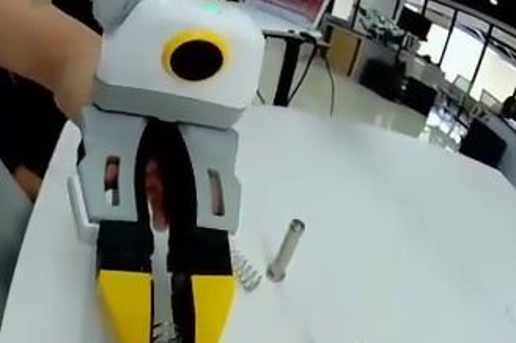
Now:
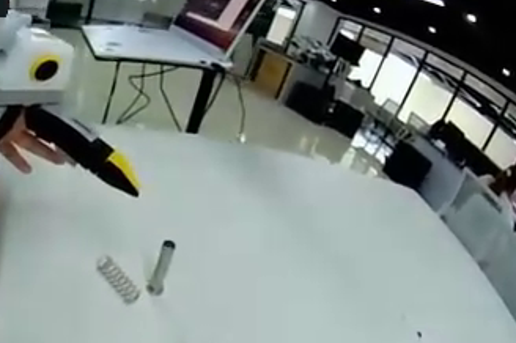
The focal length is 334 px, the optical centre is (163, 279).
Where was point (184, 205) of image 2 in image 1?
[293, 182]
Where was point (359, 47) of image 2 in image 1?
[425, 21]
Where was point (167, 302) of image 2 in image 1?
[288, 290]
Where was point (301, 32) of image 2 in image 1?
[365, 6]
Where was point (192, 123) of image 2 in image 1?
[279, 97]
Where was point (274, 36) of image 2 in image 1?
[339, 12]
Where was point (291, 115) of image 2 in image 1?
[366, 93]
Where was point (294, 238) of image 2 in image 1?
[405, 220]
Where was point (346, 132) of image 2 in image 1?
[421, 110]
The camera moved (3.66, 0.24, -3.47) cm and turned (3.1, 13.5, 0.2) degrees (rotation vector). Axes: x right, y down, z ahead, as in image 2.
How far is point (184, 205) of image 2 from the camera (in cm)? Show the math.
Match in image 1: (293, 182)
Lens distortion: too large to triangulate
Estimated depth ≈ 42.9 cm
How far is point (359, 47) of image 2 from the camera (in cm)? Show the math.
Match in image 1: (425, 21)
Lens distortion: too large to triangulate
Estimated depth ≈ 335.2 cm
